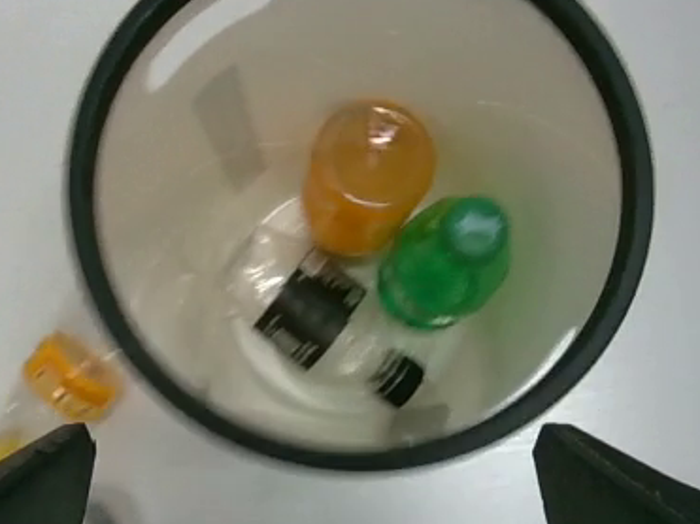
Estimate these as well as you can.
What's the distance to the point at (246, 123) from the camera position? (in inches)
About 14.2 in.
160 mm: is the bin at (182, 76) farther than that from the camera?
Yes
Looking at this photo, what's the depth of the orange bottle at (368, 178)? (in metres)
The depth is 0.355 m.
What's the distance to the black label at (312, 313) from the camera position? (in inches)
The camera is 17.4 in from the black label at (312, 313).
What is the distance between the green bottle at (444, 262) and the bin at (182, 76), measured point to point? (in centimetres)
Close to 14.2 cm.
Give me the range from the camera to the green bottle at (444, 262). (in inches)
It's 13.7 in away.
